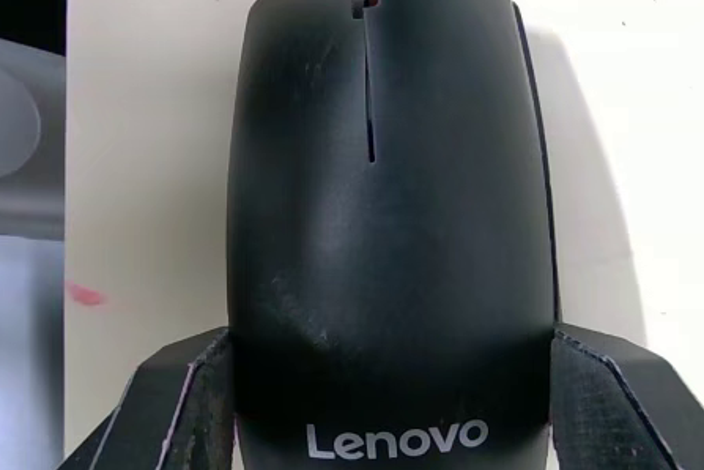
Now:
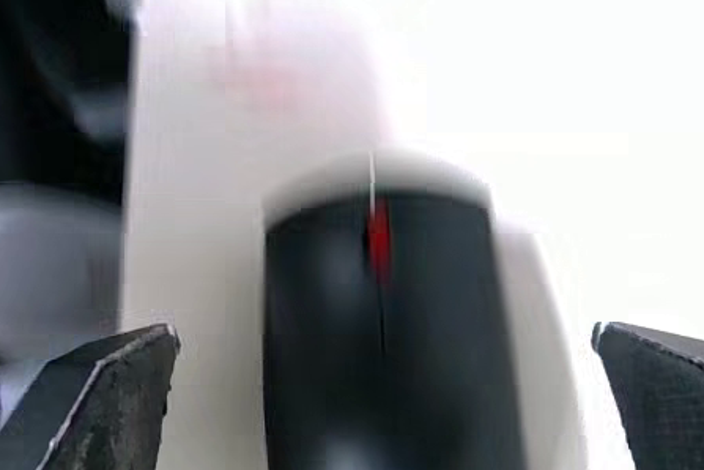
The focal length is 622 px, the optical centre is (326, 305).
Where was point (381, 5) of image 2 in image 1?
out of view
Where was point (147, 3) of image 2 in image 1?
out of view
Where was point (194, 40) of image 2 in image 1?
out of view
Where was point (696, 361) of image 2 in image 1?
on the gripper
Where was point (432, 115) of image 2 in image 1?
out of view
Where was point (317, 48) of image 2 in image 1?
out of view
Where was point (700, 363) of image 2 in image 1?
on the gripper
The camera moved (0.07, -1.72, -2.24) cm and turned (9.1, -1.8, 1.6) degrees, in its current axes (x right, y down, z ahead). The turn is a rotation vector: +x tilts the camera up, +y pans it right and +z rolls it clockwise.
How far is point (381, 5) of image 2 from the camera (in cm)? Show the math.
Same point in image 1: out of view, so can't triangulate
Estimated depth ≈ 18.4 cm
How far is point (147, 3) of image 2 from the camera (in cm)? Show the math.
Same point in image 1: out of view, so can't triangulate
Estimated depth ≈ 19.6 cm
